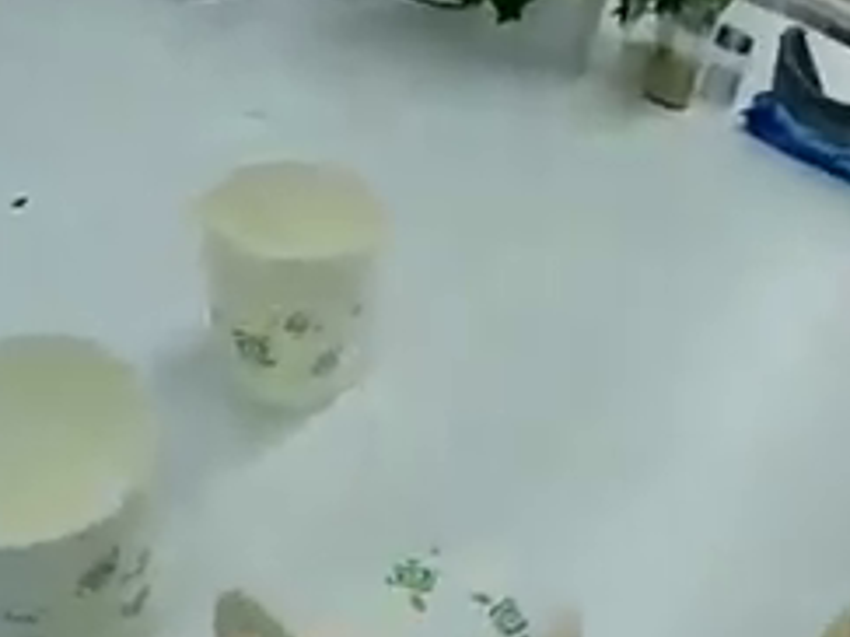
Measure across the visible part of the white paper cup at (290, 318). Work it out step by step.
Physical size ~ 9.8 cm
Endpoints: (290, 162), (290, 407)
Size in pixels = 407 - 162 = 245 px
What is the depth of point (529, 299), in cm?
39.7
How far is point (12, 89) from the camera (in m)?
0.525
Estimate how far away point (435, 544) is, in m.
0.260
